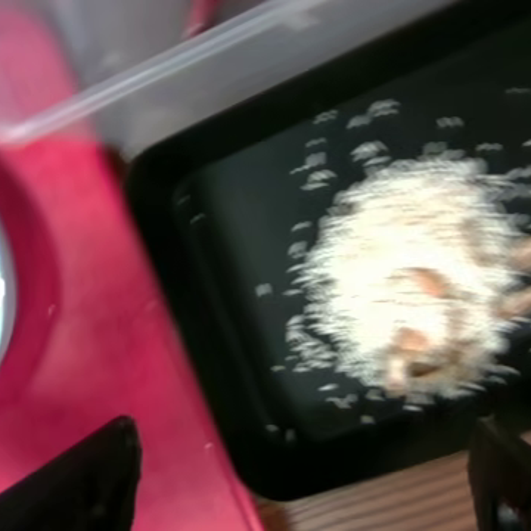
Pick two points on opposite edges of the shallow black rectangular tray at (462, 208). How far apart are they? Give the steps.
Physical size ≈ 19.0 cm
Endpoints: (407, 30), (530, 427)
Size in pixels = √((530 − 407)² + (427 − 30)²) = 416 px
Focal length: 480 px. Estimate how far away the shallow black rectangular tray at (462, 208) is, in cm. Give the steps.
Distance = focal length × physical size / size in pixels = 480 × 19.0 / 416 = 21.9 cm
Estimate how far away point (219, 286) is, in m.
0.267
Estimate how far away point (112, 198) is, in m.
0.270
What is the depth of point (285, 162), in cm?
25.4
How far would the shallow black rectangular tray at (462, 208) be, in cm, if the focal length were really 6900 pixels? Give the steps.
Distance = focal length × physical size / size in pixels = 6900 × 19.0 / 416 = 315.1 cm
